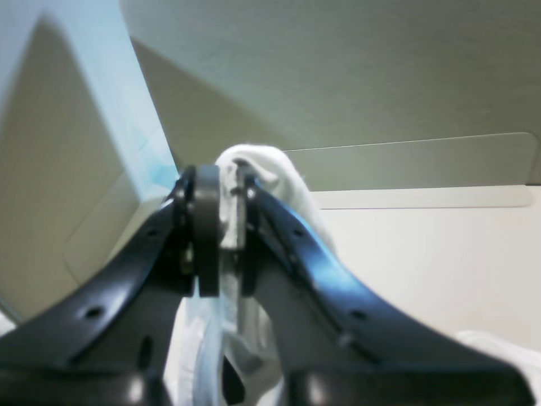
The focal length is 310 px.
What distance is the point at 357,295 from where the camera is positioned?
0.216 ft

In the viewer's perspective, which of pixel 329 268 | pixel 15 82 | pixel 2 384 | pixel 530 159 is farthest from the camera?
pixel 530 159

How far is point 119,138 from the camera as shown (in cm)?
59.4

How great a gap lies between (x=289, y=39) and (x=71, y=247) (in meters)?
0.479

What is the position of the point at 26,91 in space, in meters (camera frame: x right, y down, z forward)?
(-0.344, -0.157, 0.403)

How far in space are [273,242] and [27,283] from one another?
48.3 cm

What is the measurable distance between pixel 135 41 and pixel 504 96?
58.3 cm

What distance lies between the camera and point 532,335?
1.224 feet

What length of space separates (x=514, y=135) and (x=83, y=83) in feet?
2.311

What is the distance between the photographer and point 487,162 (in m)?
0.548

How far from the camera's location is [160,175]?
733mm

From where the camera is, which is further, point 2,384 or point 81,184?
point 81,184

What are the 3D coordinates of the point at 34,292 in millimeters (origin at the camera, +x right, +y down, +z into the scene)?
(-342, 130, 417)

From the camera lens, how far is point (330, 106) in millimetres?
531

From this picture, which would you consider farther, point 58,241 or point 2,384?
point 58,241

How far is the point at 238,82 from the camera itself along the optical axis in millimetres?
529

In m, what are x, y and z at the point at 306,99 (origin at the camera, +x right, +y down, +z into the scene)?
(0.059, -0.174, 0.529)

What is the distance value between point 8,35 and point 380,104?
21.46 inches

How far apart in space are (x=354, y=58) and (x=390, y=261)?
1.011 feet

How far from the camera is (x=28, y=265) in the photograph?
40.8 cm

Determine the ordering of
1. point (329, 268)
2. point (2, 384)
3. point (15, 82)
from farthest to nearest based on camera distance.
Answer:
point (15, 82)
point (329, 268)
point (2, 384)

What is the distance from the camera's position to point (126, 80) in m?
0.612

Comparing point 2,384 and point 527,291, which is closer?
point 2,384
